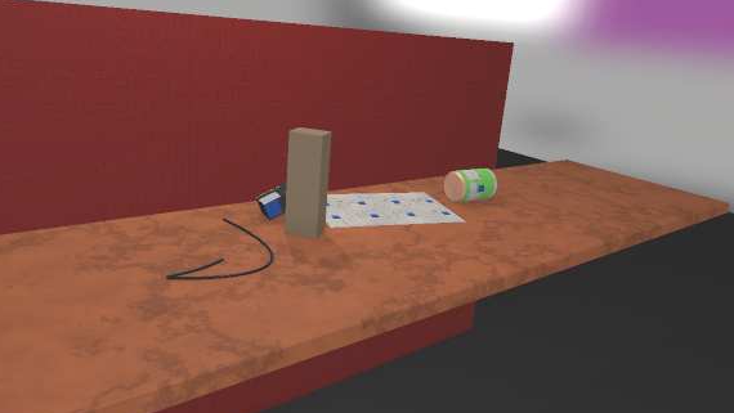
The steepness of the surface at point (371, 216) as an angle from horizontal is 0°.
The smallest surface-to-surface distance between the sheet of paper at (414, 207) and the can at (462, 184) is 30 mm.
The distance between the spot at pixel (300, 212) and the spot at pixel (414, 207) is 322 mm.
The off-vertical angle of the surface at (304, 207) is 0°.
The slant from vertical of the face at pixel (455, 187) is 0°.
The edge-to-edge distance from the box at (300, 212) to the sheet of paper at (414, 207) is 25 mm.
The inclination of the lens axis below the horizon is 18°.
